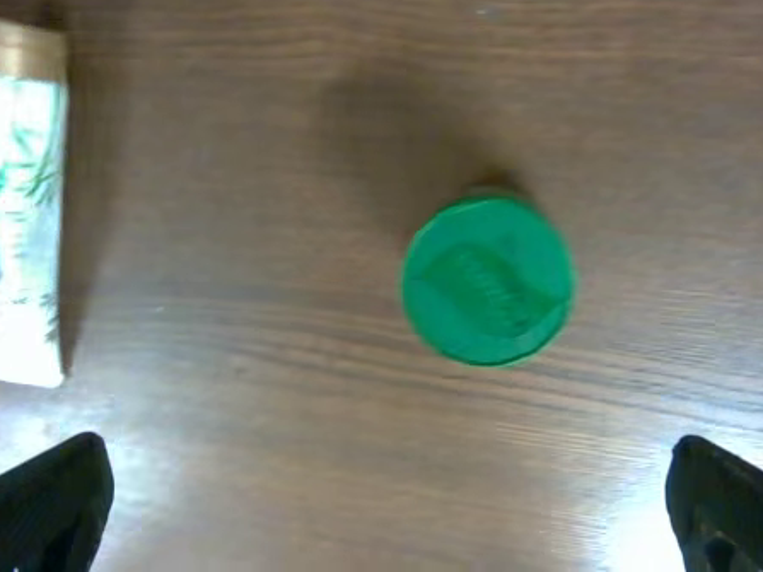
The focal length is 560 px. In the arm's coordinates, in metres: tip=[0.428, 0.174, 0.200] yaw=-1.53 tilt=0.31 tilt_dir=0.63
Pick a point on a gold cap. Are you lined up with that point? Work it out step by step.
Gold cap: pixel (5, 48)
Spot straight below the gripper: (439, 301)
Gap right in the picture ≈ -0.215 m
Gap up in the picture ≈ 0.106 m
Picture right, in the arm's axes = (cos(yaw), sin(yaw)) = (cos(-1.53), sin(-1.53)) = (0.041, -0.999)
Picture up, in the arm's axes = (-sin(yaw), cos(yaw)) = (0.999, 0.041)
Move = gap right × picture right + gap up × picture up = -0.215 × (0.041, -0.999) + 0.106 × (0.999, 0.041) = (0.097, 0.219) m
New position = tip + move = (0.428, 0.174) + (0.097, 0.219) = (0.525, 0.393) m
Distance to move = √(0.097² + 0.219²) = 0.240 m
Lined up (within 0.02 m)? 0.240 ≥ 0.02, so no
